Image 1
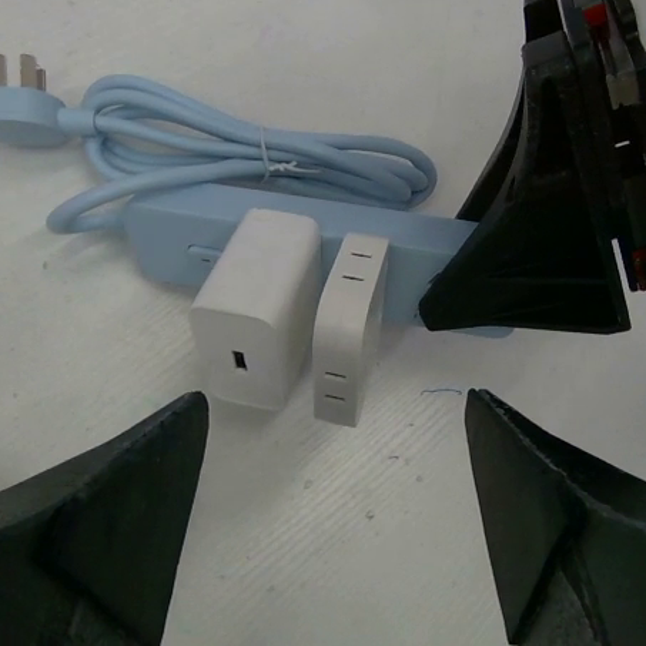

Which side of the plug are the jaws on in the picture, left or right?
right
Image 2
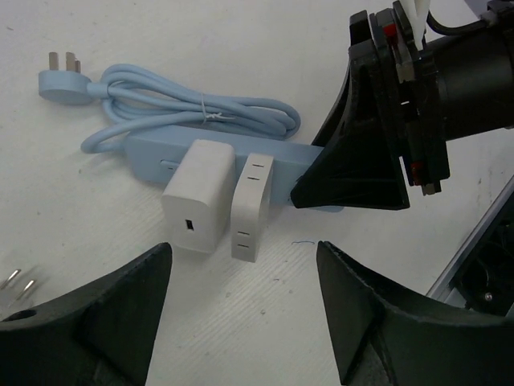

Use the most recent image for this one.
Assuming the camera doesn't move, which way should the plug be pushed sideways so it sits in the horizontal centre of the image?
right
